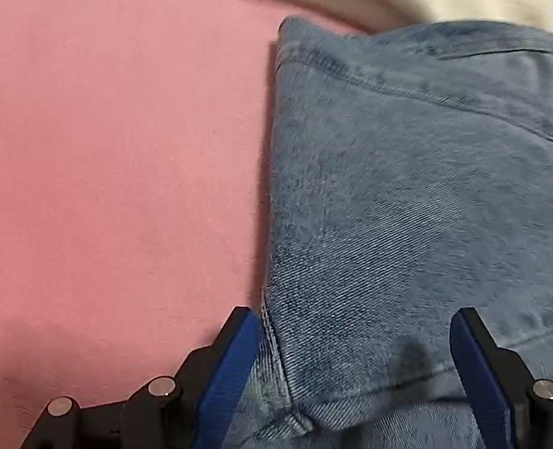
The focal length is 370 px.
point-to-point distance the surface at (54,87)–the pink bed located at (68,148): 2 inches
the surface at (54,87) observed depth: 7 inches
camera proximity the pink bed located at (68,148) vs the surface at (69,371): the surface at (69,371)
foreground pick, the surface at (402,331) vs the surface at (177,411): the surface at (177,411)
